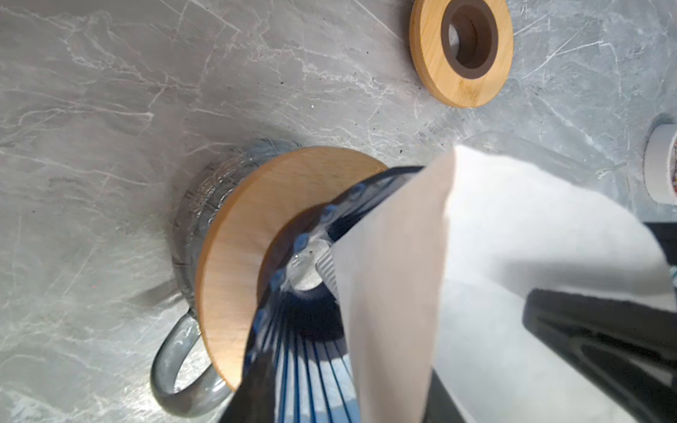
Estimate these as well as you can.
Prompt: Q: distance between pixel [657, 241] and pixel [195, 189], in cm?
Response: About 21.5 centimetres.

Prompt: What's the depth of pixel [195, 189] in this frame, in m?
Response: 0.240 metres, roughly.

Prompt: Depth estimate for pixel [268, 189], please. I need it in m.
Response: 0.150 metres, roughly.

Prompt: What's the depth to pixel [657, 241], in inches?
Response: Looks like 4.3 inches.

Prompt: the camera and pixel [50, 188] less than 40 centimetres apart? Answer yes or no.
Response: yes

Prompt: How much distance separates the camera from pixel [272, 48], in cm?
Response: 24.7 centimetres from the camera.

